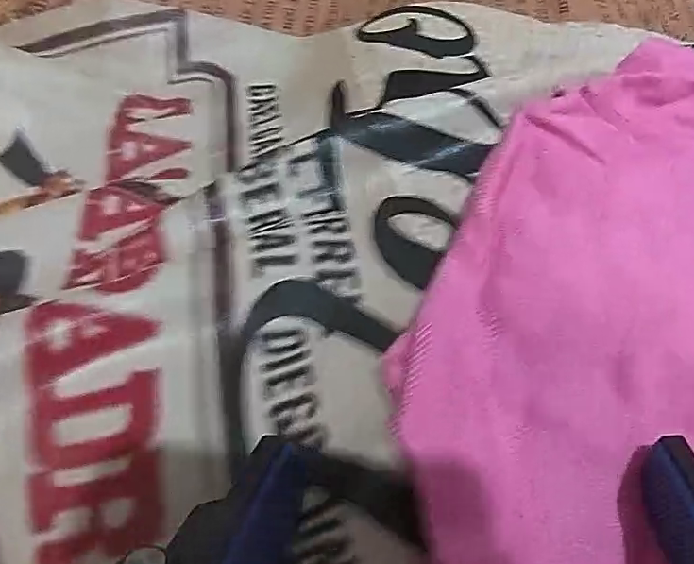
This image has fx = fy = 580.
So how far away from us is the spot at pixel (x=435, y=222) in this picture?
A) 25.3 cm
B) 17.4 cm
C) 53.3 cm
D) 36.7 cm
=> B
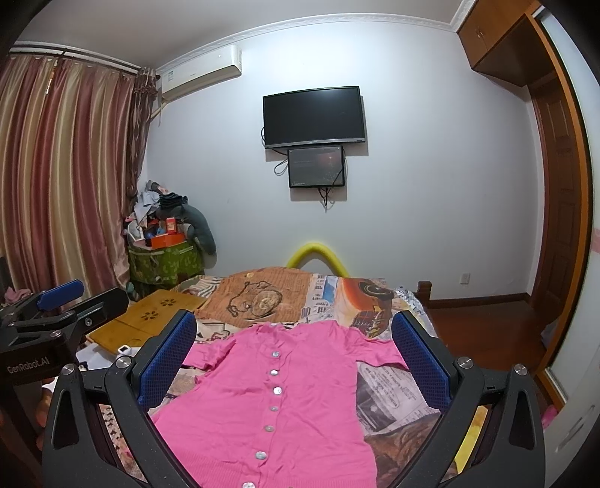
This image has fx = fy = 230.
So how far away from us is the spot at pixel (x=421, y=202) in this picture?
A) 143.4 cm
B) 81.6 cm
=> A
